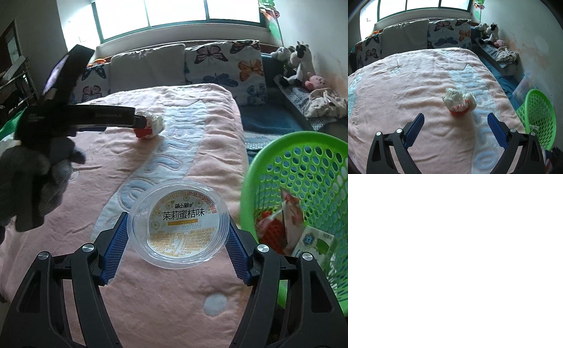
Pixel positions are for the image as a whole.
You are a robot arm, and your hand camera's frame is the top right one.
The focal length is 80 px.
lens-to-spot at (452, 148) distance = 12.5cm
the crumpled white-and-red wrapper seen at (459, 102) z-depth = 13.9cm
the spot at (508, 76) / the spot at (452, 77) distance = 87.8cm
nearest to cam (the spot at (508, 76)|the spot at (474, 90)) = the spot at (474, 90)
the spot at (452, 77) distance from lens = 23.6cm
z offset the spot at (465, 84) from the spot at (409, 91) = 4.4cm
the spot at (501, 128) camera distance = 7.3cm
